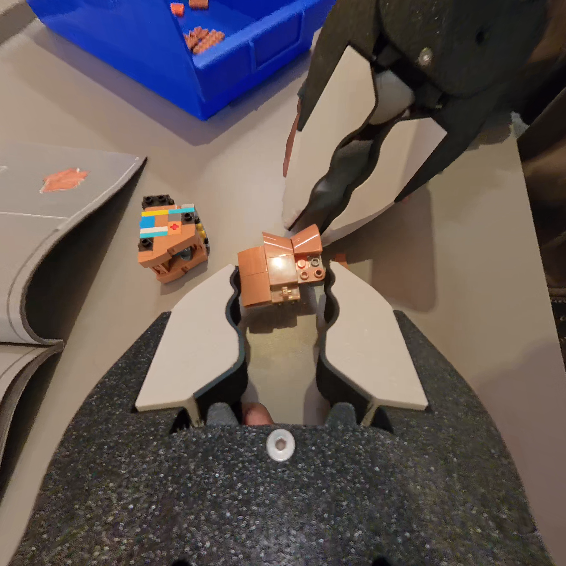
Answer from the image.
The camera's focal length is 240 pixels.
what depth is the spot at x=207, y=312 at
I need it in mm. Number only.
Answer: 91
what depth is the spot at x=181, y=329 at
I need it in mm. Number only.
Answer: 84
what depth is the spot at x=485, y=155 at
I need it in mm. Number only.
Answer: 231
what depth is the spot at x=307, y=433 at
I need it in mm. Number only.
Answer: 52
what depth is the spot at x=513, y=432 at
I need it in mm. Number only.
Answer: 139
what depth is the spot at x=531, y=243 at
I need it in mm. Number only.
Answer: 192
